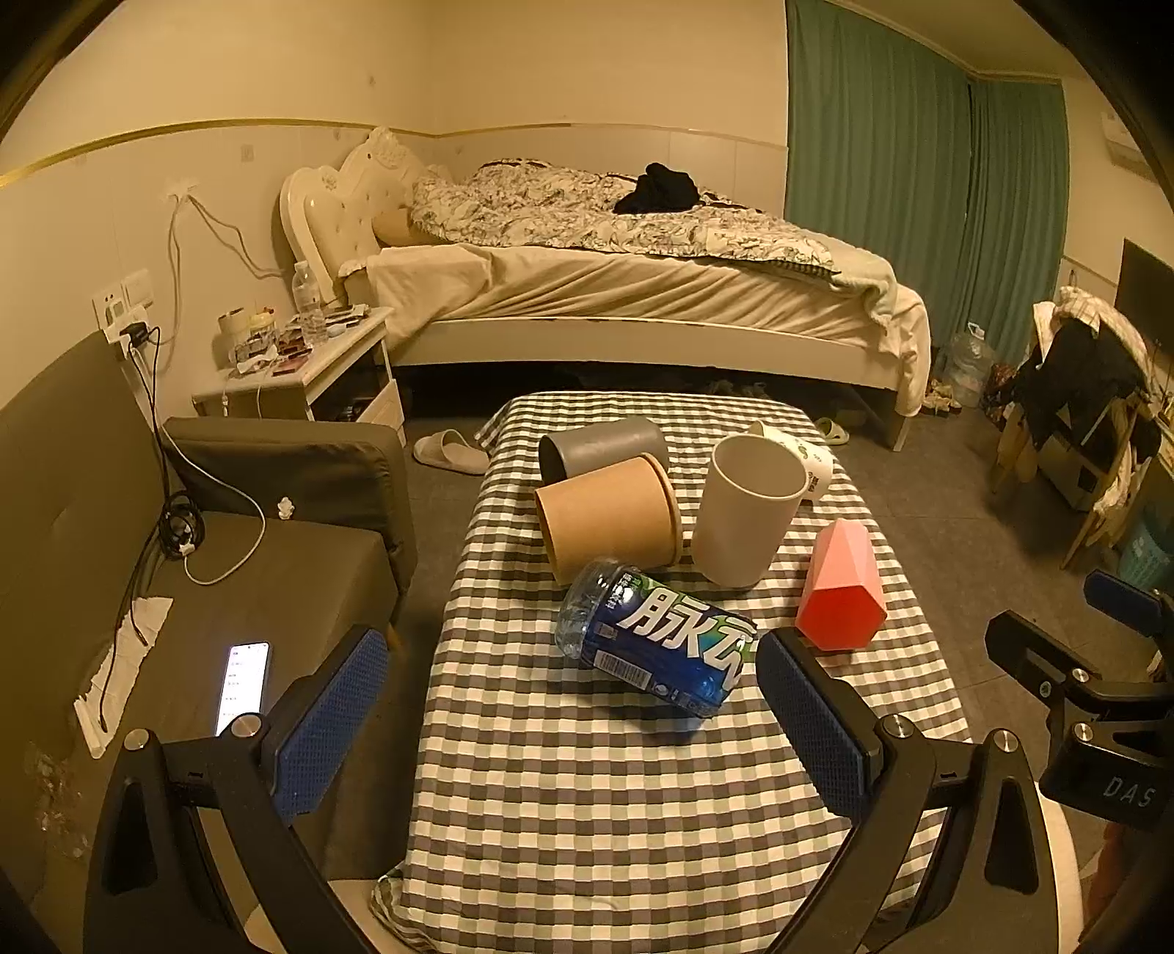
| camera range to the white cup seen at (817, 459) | 37.8 cm |
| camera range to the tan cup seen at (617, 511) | 29.9 cm |
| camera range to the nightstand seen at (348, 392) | 121.8 cm |
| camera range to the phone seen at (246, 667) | 45.6 cm |
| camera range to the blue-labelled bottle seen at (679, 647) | 22.9 cm |
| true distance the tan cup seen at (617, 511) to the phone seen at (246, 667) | 53.0 cm |
